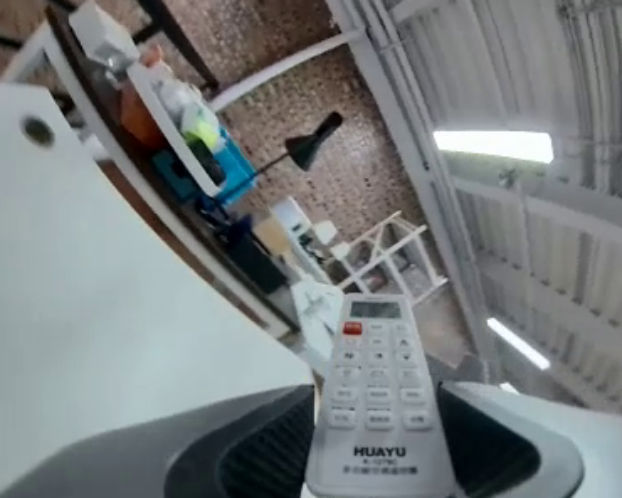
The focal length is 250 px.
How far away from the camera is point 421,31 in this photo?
1.919 metres

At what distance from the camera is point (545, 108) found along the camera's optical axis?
4.149 ft

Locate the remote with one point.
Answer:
(377, 394)

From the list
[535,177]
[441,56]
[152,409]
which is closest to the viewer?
[152,409]

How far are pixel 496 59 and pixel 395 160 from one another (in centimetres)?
159.3

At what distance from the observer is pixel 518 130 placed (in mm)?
1160

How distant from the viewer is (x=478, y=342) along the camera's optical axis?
4483 mm

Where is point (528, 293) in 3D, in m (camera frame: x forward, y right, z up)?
(2.272, 2.543, -0.520)

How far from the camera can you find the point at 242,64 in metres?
2.254

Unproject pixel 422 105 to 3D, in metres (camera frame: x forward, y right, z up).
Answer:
(2.192, 1.059, 1.472)

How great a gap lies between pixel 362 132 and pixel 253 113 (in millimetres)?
1186

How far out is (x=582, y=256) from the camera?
1.572 m

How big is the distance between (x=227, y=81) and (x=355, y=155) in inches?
61.09

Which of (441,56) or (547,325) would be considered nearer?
(441,56)

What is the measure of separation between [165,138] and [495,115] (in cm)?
251.0

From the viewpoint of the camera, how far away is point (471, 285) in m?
3.601

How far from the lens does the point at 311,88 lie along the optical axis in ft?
8.012

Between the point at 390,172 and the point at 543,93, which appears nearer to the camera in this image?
the point at 543,93
